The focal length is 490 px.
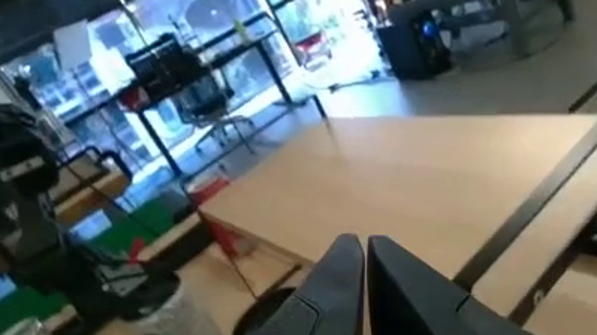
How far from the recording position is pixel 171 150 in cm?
389.1

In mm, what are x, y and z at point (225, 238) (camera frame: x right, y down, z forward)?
(-104, 102, 704)

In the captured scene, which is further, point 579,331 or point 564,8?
point 564,8

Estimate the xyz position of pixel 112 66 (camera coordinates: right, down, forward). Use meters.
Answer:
(-1.430, -0.781, 3.848)

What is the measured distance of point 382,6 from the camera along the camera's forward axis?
3.851 metres

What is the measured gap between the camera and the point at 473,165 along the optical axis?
316mm

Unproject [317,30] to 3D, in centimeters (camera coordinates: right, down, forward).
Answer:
(19.0, -128.4, 457.5)

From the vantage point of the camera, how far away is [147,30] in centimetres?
405.5

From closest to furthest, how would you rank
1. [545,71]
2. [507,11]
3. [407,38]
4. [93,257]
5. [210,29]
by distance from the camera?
[93,257] < [545,71] < [507,11] < [407,38] < [210,29]

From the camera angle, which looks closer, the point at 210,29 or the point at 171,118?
the point at 171,118

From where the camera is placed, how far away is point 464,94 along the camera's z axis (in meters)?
2.958

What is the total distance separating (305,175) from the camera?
0.425m

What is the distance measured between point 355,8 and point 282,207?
14.969 ft

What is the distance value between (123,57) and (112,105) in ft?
1.280

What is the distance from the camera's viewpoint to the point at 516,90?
2660 mm

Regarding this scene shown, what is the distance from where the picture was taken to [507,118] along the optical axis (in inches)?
13.66

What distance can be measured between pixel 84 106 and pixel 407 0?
258.9 cm

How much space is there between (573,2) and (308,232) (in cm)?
395.7

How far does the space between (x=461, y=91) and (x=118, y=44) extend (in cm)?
259.3

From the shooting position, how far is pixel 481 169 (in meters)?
0.307

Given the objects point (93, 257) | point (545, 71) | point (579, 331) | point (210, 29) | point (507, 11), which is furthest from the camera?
point (210, 29)

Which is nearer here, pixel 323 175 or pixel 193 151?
pixel 323 175

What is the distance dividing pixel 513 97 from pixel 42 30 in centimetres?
330.7
